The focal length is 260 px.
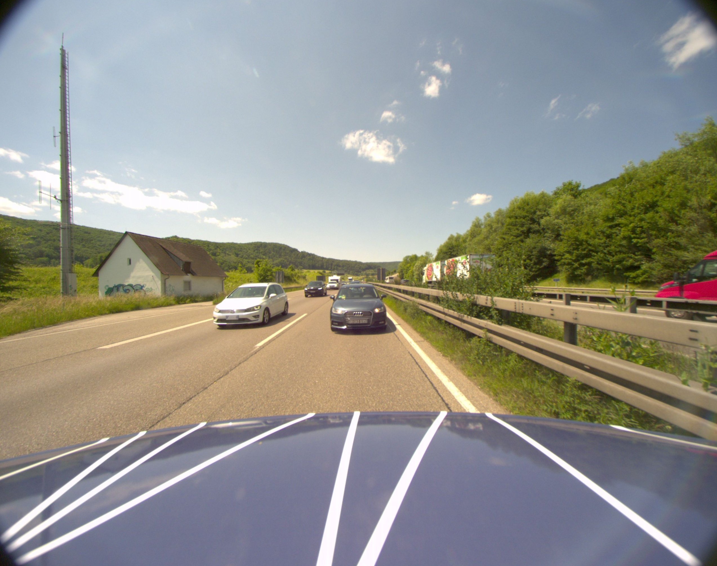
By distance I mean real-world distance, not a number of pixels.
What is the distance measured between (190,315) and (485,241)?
50.2 metres

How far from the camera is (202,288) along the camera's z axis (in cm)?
3043

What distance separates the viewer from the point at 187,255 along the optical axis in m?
30.6

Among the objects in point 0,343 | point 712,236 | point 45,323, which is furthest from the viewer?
point 712,236

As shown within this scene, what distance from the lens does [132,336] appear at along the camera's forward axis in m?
8.86

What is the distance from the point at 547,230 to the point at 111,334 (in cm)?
4529

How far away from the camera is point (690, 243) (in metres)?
18.2

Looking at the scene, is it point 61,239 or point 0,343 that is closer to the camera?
point 0,343

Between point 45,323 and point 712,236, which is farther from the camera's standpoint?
point 712,236

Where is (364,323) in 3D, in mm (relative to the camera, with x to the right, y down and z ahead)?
(169, 1189, 7504)

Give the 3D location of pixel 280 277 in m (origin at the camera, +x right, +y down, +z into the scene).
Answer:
(-13.06, -0.90, 42.70)

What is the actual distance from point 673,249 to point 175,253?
148 feet

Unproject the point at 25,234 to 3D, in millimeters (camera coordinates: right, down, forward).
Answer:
(-22270, -3256, 17041)

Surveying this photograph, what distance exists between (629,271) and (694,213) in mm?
5915

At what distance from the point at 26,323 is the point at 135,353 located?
10.5 m

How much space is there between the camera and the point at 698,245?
17.8m

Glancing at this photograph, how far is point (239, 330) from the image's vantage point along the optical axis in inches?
354

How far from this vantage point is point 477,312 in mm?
5123

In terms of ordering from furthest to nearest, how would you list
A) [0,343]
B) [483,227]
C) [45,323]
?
[483,227]
[45,323]
[0,343]

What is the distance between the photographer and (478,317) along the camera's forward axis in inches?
198

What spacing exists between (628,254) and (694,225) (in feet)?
16.9

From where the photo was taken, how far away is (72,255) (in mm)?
19192

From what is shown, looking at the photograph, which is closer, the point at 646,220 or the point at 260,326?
the point at 260,326
